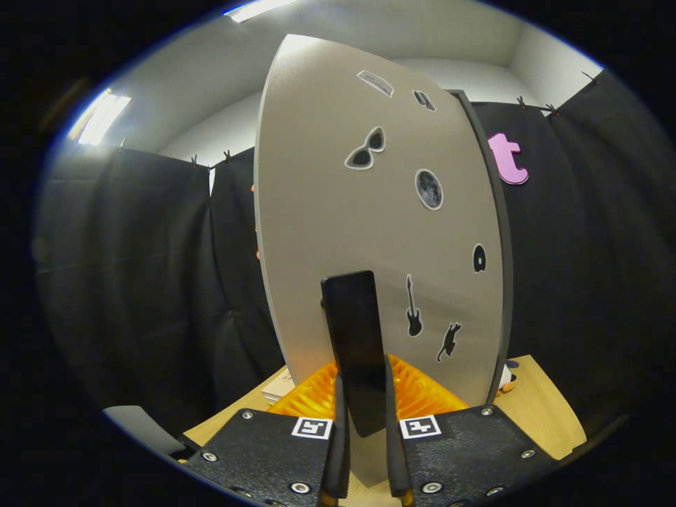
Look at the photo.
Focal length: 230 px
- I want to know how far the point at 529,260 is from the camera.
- 64.8 centimetres
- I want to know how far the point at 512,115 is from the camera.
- 62.5 centimetres
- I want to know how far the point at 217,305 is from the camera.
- 110.3 centimetres
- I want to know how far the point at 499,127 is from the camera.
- 65.9 centimetres
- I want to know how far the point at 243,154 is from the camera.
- 119.1 centimetres
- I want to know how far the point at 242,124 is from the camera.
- 147.1 centimetres
